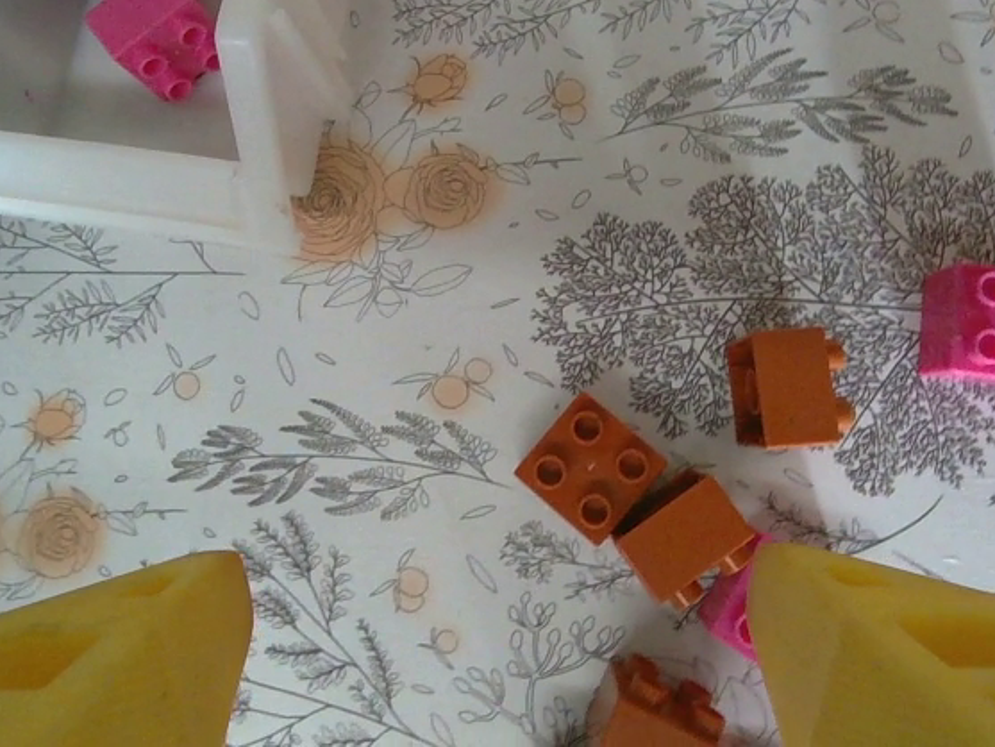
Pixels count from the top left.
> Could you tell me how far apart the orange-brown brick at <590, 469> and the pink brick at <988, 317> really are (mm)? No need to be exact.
119 mm
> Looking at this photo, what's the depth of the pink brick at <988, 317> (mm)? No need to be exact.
192 mm
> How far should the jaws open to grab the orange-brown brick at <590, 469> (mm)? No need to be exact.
30 mm
